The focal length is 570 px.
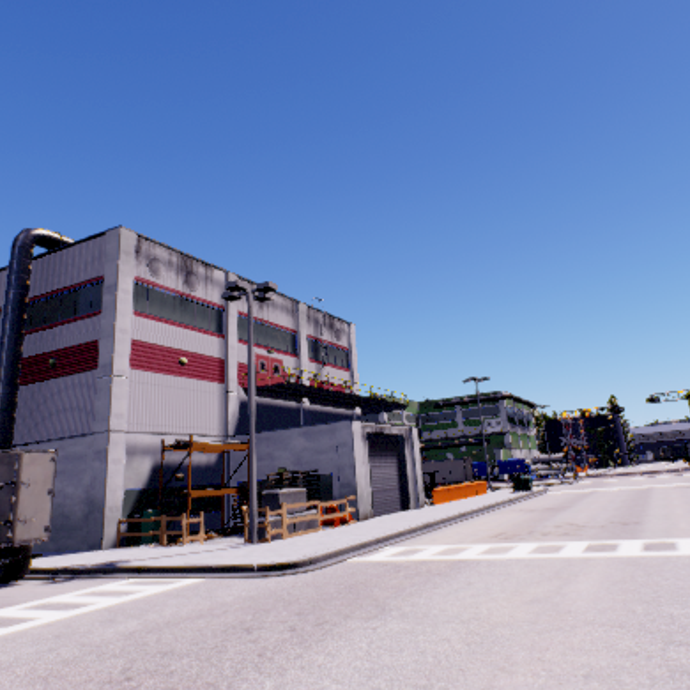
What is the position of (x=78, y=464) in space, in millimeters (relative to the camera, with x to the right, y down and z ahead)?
(-12121, 5360, 26941)

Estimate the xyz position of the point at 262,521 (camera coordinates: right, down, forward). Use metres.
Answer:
(-3.12, 6.67, 22.48)

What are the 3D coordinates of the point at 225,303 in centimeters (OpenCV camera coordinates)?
(-724, -262, 3477)

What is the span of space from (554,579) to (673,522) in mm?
10339

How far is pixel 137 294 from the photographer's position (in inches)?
1145

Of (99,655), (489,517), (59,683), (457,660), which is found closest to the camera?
(457,660)

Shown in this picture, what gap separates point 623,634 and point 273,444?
25074 millimetres

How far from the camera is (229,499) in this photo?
32.3 m

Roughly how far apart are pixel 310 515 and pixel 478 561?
1105 centimetres

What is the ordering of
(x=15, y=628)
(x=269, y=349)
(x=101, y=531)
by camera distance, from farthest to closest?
(x=269, y=349) > (x=101, y=531) > (x=15, y=628)

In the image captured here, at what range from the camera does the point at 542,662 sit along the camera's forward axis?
6979 millimetres

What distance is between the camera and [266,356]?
37745 millimetres

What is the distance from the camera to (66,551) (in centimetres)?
2629

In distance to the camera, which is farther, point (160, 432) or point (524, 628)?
point (160, 432)

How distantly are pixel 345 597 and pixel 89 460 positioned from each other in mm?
18715

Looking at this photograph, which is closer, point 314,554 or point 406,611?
point 406,611

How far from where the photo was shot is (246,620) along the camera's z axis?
10698mm

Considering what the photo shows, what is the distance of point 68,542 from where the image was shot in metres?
26.4

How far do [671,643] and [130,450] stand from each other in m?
24.4

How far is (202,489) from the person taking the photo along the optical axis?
29.3 metres

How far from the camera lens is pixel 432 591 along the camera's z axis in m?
11.7

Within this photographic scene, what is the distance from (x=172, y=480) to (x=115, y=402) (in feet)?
17.0
